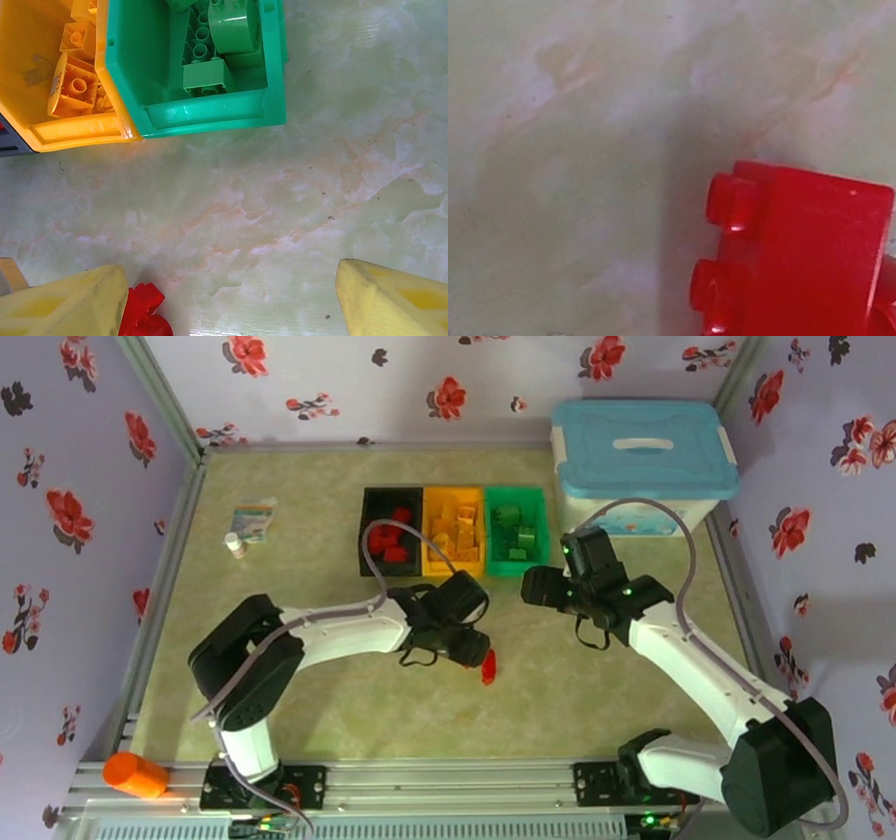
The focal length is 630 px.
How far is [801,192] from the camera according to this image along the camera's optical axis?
0.303 ft

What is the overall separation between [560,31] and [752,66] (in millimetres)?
37

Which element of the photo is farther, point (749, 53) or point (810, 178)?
point (749, 53)

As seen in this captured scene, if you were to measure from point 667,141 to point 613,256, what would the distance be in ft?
0.079

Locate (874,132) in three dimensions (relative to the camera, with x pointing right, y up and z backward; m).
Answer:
(0.041, 0.007, -0.125)

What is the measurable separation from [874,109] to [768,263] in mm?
50

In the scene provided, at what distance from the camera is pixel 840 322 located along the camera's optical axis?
9.3cm

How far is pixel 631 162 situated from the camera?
0.120 m

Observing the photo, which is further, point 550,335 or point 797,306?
point 550,335

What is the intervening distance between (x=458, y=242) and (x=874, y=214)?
73mm

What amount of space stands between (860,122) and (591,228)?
0.188 feet

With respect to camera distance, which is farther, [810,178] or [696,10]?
[696,10]

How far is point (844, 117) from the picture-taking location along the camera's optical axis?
0.125 m

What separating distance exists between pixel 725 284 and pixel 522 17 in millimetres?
61

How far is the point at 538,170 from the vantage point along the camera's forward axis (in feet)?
0.387

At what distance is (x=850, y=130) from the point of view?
125mm

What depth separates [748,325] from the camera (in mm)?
93

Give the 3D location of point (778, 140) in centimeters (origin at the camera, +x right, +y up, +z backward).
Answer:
(2.1, 0.5, -12.3)

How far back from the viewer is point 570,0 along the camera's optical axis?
11.7 centimetres

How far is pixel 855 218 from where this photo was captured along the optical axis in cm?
9.3

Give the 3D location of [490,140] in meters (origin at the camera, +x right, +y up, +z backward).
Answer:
(-0.033, 0.005, -0.117)
